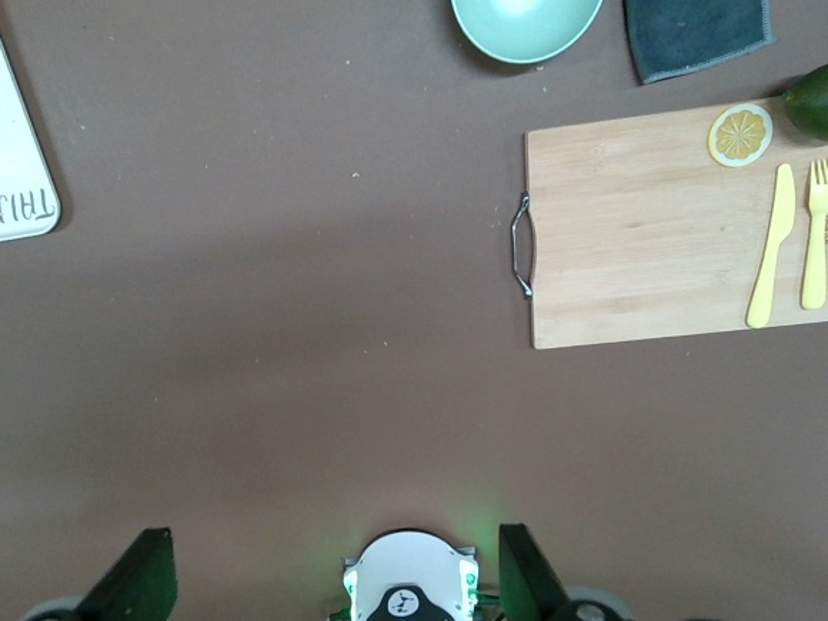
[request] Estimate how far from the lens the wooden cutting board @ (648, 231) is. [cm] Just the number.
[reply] 57.6
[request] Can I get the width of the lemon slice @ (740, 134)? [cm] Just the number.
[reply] 5.9
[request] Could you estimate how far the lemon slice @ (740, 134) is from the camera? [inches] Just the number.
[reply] 21.1
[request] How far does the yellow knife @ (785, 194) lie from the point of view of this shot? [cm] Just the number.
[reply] 55.4
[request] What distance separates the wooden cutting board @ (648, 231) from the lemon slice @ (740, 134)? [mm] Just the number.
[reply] 119
